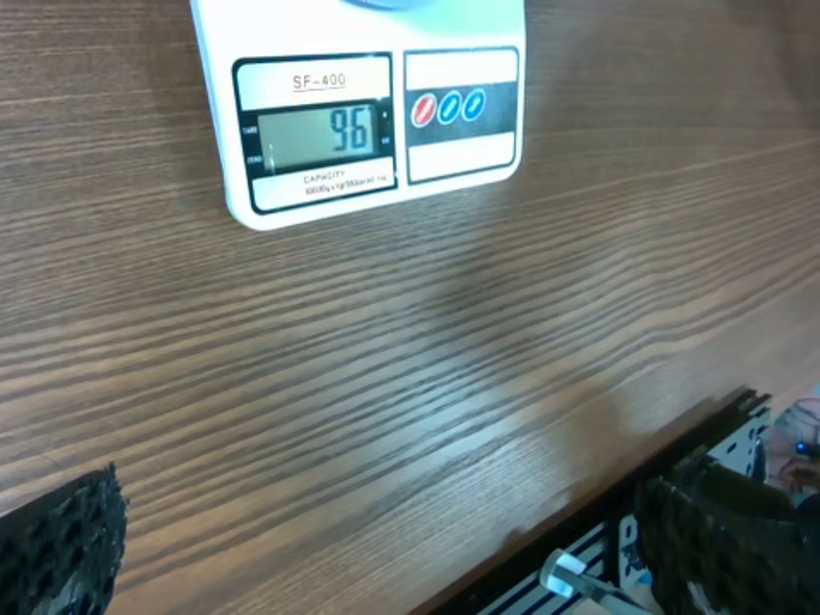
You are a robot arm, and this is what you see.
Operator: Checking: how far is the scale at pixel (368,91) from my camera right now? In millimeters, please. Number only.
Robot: 220
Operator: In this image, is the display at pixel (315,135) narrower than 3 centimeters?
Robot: yes
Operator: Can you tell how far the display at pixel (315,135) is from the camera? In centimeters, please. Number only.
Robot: 21.3
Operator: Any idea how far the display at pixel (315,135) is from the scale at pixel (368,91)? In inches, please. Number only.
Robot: 1.1
